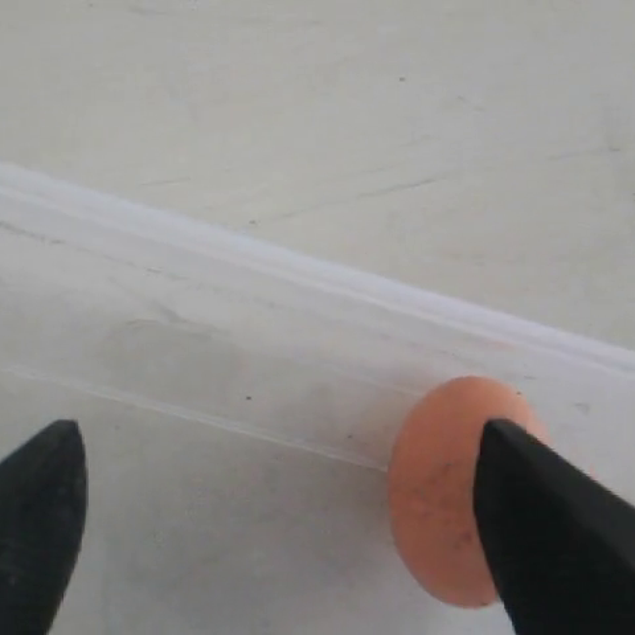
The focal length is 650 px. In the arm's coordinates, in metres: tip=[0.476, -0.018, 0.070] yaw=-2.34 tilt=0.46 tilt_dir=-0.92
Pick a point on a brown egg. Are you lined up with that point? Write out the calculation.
Brown egg: pixel (435, 449)
Where the gripper would land: (265, 420)
Gap right in the image ≈ 0.040 m
Gap up in the image ≈ -0.003 m
Image right, in the arm's axes = (cos(yaw), sin(yaw)) = (cos(-2.34), sin(-2.34)) = (-0.696, -0.718)
Image up, in the arm's axes = (-sin(yaw), cos(yaw)) = (0.718, -0.696)
Move = gap right * image right + gap up * image up = 0.040 * (-0.696, -0.718) + (-0.003) * (0.718, -0.696) = (-0.030, -0.027) m
New position = tip + move = (0.476, -0.018) + (-0.030, -0.027) = (0.446, -0.045) m
Distance to move = sqrt((-0.030)^2 + (-0.027)^2) = 0.040 m
Lined up (within 0.02 m)? 0.040 >= 0.02, so no
